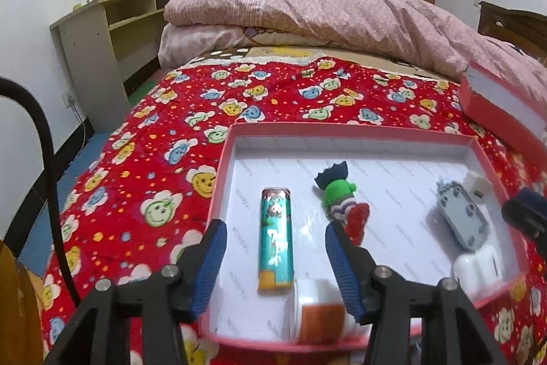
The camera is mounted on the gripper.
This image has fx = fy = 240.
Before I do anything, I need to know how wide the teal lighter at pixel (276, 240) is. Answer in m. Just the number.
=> 0.023
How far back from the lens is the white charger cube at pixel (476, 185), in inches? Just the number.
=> 6.5
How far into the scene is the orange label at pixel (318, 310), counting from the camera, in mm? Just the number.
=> 103
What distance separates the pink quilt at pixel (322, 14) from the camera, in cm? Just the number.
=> 53.3
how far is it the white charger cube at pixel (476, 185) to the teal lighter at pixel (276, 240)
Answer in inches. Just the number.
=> 7.7
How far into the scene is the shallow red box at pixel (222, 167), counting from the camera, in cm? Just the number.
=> 18.0
